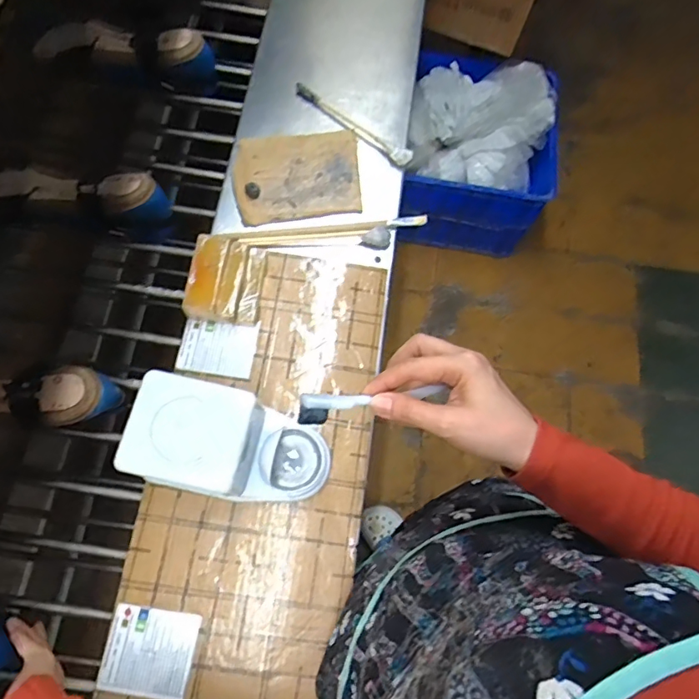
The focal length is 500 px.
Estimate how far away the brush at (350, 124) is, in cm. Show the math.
Opposite edges: (295, 92), (409, 162)
Physical size across the line of sight ≈ 18.6 cm
Size in pixels = √((409 − 295)² + (162 − 92)²) = 134 px
Distance from the camera = focal length × physical size / size in pixels = 500 × 18.6 / 134 = 69.4 cm
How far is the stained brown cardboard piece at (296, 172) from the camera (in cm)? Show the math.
Opposite edges: (231, 184), (358, 172)
Physical size across the line of sight ≈ 17.0 cm
Size in pixels = √((358 − 231)² + (184 − 172)²) = 128 px
Distance from the camera = focal length × physical size / size in pixels = 500 × 17.0 / 128 = 66.4 cm
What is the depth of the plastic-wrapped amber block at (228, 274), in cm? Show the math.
Opposite edges: (227, 235), (215, 322)
Physical size across the line of sight ≈ 10.4 cm
Size in pixels = √((227 − 215)² + (322 − 235)²) = 88 px
Distance from the camera = focal length × physical size / size in pixels = 500 × 10.4 / 88 = 59.1 cm
